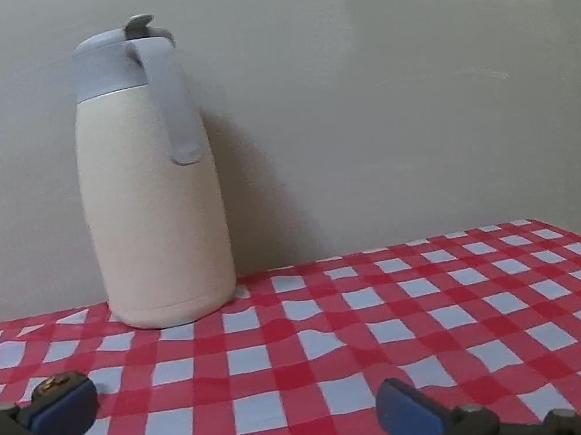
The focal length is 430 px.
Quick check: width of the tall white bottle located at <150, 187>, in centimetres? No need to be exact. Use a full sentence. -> The width of the tall white bottle located at <150, 187> is 12 centimetres.
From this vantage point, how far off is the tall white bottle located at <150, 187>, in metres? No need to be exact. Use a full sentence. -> The tall white bottle located at <150, 187> is at a depth of 0.34 metres.
